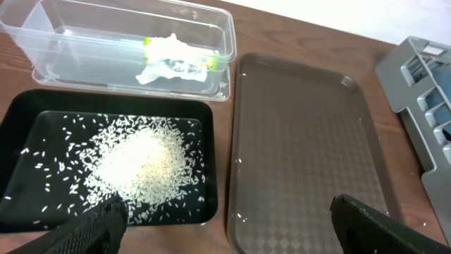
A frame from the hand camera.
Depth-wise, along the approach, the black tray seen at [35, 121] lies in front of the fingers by 9.2 inches.
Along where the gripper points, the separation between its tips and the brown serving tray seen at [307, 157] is 10.8 inches.
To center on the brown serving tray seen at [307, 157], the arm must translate right.
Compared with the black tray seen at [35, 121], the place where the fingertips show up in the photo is lower.
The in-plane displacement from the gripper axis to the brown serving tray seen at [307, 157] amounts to 5.7 inches to the right and 6.2 inches down.
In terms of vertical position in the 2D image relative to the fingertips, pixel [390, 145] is further up.
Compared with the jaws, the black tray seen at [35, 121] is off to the left.
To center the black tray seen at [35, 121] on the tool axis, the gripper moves 11.1 inches to the left and 2.6 inches down.
